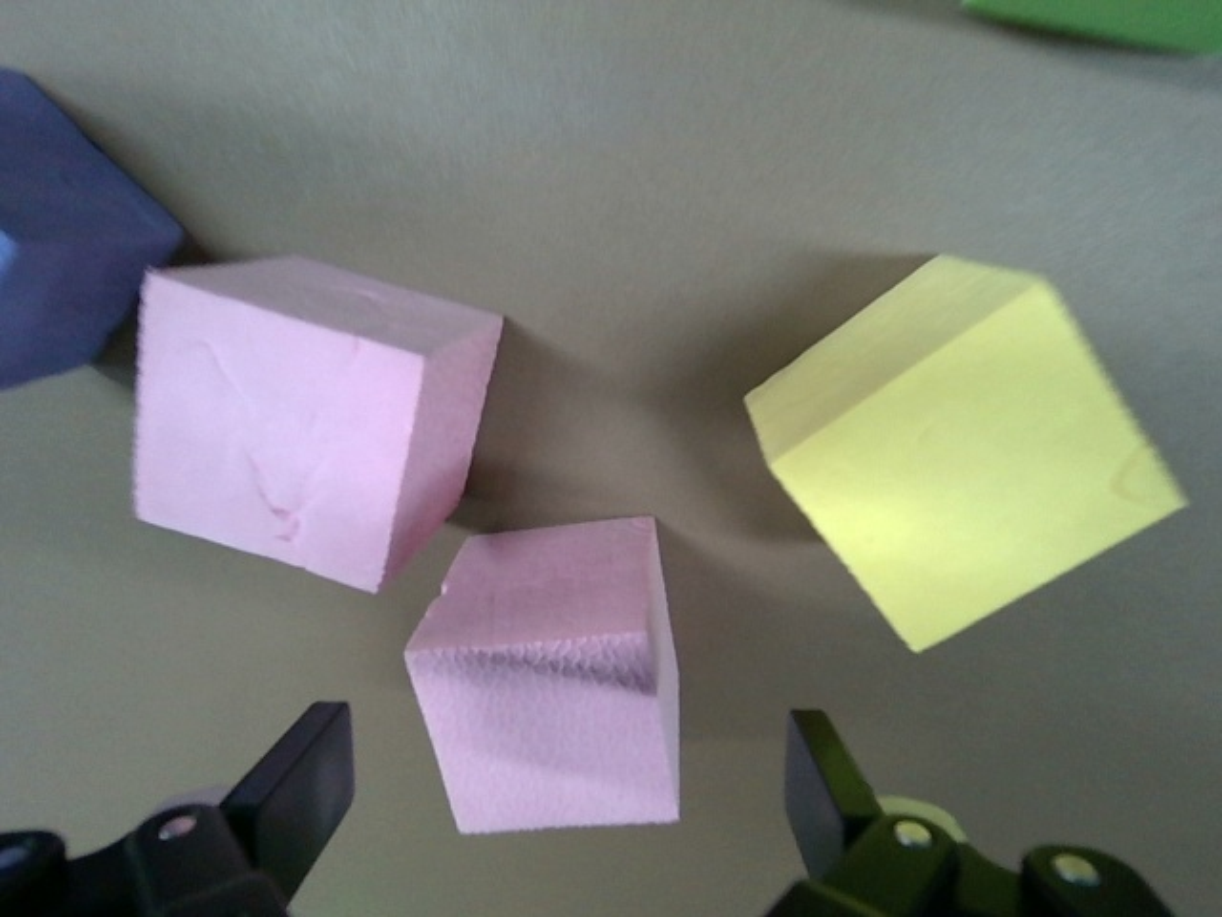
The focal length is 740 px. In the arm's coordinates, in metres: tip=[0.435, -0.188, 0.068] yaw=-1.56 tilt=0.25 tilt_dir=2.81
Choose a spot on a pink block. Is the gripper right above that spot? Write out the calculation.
Pink block: pixel (312, 392)
Going straight down, the gripper lands at: (579, 706)
Offset right in the image ~ -0.055 m
Offset up in the image ~ 0.078 m
Image right, in the arm's axes = (cos(yaw), sin(yaw)) = (cos(-1.56), sin(-1.56)) = (0.011, -1.000)
Image up, in the arm's axes = (-sin(yaw), cos(yaw)) = (1.000, 0.011)
Move = offset right * image right + offset up * image up = -0.055 * (0.011, -1.000) + 0.078 * (1.000, 0.011) = (0.077, 0.056) m
Target = tip + move = (0.435, -0.188) + (0.077, 0.056) = (0.512, -0.132) m
Length of the move = sqrt(0.077**2 + 0.056**2) = 0.095 m
Lined up (within 0.02 m)? 0.095 >= 0.02, so no
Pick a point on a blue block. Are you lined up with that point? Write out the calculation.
Blue block: pixel (83, 234)
Going straight down, the gripper lands at: (579, 706)
Offset right in the image ~ -0.118 m
Offset up in the image ~ 0.111 m
Image right, in the arm's axes = (cos(yaw), sin(yaw)) = (cos(-1.56), sin(-1.56)) = (0.011, -1.000)
Image up, in the arm's axes = (-sin(yaw), cos(yaw)) = (1.000, 0.011)
Move = offset right * image right + offset up * image up = -0.118 * (0.011, -1.000) + 0.111 * (1.000, 0.011) = (0.110, 0.119) m
Target = tip + move = (0.435, -0.188) + (0.110, 0.119) = (0.545, -0.069) m
Length of the move = sqrt(0.110**2 + 0.119**2) = 0.162 m
Lined up (within 0.02 m)? 0.162 >= 0.02, so no
